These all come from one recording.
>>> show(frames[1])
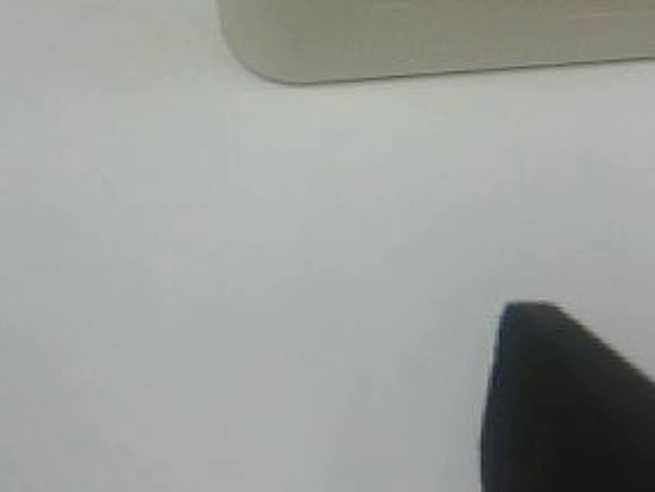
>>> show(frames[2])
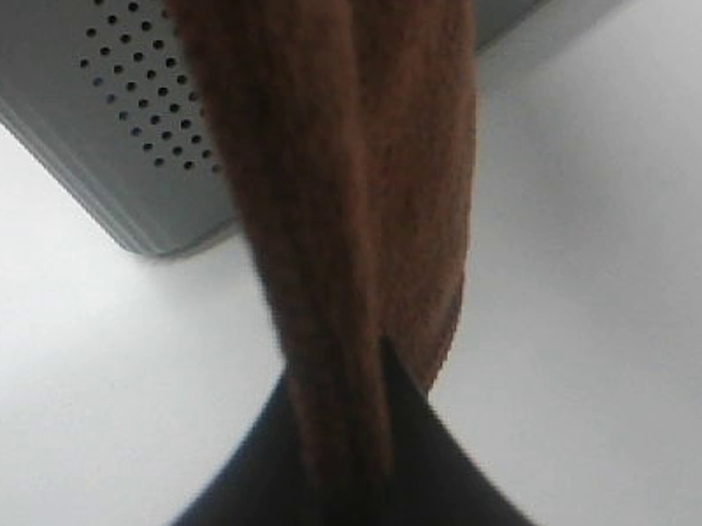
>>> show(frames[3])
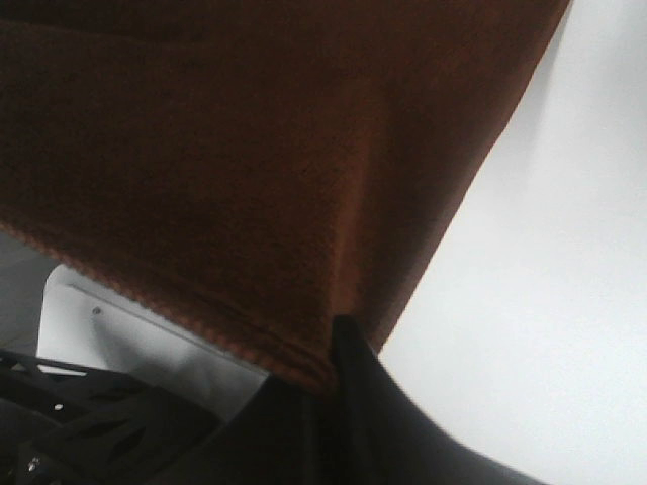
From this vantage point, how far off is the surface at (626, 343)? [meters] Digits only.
0.280
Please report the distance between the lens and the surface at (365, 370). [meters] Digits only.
0.092
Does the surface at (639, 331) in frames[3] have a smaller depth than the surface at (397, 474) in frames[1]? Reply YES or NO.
YES.
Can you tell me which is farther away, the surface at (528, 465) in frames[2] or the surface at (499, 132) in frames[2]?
surface at (499, 132) in frames[2]
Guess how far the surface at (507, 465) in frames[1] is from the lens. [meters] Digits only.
0.120
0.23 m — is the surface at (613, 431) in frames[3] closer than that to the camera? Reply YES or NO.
NO.
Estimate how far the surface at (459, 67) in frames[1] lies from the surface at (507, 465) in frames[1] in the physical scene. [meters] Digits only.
0.352
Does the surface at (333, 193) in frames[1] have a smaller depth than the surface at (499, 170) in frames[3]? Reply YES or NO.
NO.
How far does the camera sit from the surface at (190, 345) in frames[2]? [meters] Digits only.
0.407
